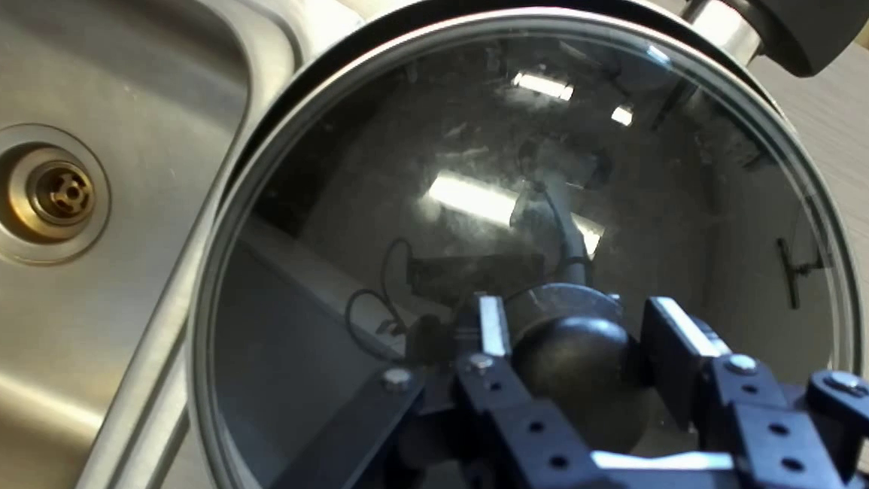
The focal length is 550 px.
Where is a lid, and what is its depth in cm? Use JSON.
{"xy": [533, 151], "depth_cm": 21.9}
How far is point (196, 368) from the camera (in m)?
0.209
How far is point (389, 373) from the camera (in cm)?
11.9
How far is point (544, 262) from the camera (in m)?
0.218
